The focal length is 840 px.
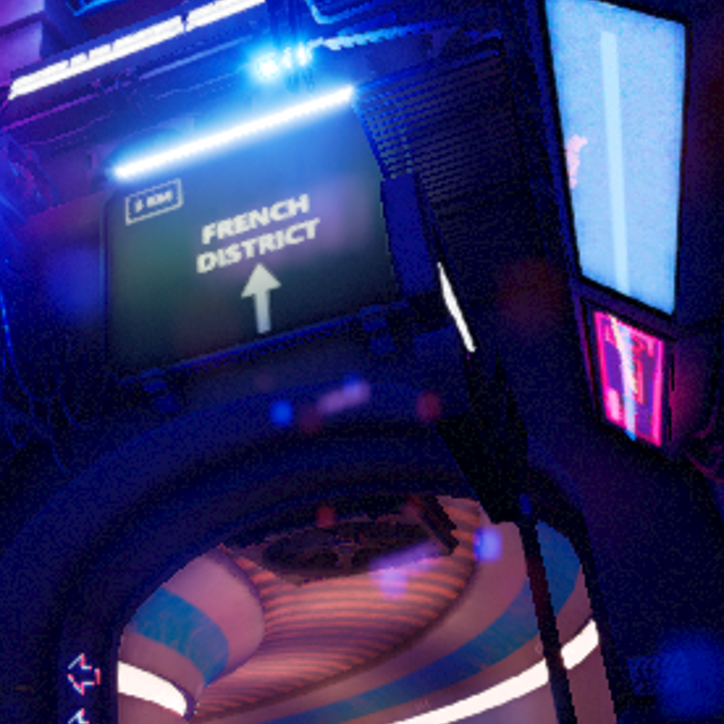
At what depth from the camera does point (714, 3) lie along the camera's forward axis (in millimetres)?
6465

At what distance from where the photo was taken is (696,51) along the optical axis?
686 cm

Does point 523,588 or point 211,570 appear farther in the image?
point 523,588

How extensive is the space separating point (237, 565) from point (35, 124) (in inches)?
583

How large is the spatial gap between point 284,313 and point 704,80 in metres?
12.0

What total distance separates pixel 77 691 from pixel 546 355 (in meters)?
14.2

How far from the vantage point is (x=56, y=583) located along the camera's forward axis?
65.8ft

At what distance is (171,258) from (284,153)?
357 cm

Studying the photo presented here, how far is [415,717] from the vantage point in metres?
45.0

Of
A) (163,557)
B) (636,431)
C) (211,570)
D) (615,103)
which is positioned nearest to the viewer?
(615,103)

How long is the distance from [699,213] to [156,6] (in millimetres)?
37071

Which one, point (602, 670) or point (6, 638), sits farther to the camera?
point (602, 670)

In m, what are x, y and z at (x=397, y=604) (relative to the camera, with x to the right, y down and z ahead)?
(1.54, 10.71, 35.54)

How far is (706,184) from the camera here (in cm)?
824

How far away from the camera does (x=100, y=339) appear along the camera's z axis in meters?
19.3

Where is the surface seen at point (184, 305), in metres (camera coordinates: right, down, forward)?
(-3.96, -1.14, 19.14)

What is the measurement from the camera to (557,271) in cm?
1610

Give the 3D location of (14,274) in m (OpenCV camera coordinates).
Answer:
(-8.53, -2.02, 21.14)

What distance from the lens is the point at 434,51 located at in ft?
78.9

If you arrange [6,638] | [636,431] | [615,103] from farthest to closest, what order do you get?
[6,638] > [636,431] > [615,103]

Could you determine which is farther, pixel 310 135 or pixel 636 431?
pixel 310 135

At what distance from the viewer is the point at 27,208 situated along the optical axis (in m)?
23.1

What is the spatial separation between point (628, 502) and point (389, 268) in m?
6.81
